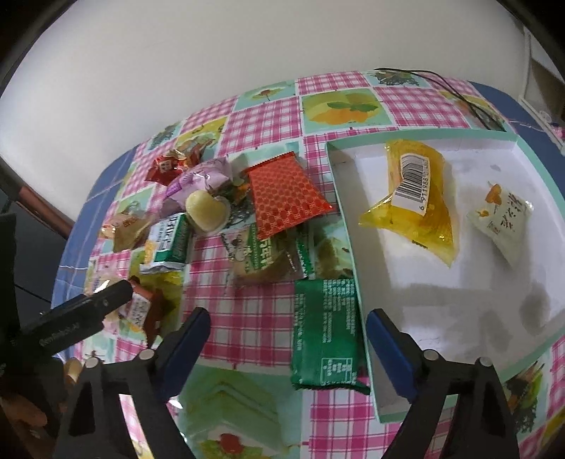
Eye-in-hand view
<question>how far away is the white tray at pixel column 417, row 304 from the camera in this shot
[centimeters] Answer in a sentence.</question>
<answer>The white tray at pixel column 417, row 304 lies at roughly 13.4 cm from the camera.</answer>
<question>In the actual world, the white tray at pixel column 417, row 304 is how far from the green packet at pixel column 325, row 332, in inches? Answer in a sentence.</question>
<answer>The white tray at pixel column 417, row 304 and the green packet at pixel column 325, row 332 sit about 2.9 in from each other.</answer>
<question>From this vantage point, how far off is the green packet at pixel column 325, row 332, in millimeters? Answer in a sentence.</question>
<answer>In camera coordinates, the green packet at pixel column 325, row 332 has a depth of 124 mm.</answer>
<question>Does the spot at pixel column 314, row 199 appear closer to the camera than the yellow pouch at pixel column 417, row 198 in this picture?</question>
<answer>No</answer>
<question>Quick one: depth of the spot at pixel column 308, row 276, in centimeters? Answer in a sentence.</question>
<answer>The spot at pixel column 308, row 276 sits 15.3 cm from the camera.</answer>
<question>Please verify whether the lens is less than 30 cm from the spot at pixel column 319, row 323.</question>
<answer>Yes</answer>
